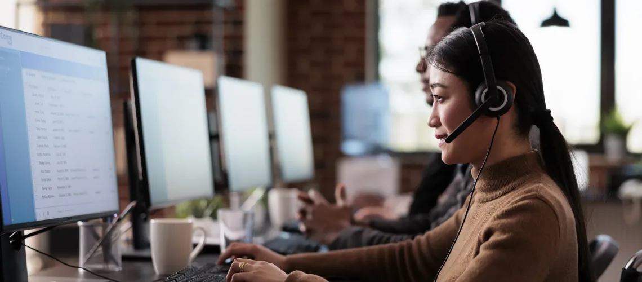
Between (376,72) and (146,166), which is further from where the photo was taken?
(376,72)

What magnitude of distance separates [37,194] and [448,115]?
2.16ft

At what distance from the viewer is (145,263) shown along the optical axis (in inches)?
56.4

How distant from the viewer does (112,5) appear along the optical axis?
3941mm

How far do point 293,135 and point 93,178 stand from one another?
149 cm

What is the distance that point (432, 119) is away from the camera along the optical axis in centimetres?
107

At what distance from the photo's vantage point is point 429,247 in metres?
1.31

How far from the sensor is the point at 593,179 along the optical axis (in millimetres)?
4348

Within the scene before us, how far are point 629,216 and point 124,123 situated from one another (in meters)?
3.68

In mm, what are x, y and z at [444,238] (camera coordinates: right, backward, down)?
(239, -1298, 190)

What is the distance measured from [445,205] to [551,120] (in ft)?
2.65

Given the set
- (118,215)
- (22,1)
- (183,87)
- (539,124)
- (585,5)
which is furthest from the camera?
(585,5)

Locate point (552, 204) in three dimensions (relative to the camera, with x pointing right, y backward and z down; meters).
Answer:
(0.31, -0.90, 0.09)

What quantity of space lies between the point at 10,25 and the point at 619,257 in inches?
145

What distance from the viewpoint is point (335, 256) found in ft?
4.32

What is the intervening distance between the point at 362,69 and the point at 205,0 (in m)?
1.51

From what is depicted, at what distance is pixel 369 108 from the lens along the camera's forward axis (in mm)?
4785

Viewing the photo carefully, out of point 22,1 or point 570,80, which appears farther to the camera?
point 570,80

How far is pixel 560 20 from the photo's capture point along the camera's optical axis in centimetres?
277

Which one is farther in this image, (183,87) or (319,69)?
(319,69)

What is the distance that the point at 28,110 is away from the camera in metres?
1.05

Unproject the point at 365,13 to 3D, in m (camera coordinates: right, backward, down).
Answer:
(0.33, -4.91, -0.93)

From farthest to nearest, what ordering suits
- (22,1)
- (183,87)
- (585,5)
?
1. (585,5)
2. (22,1)
3. (183,87)
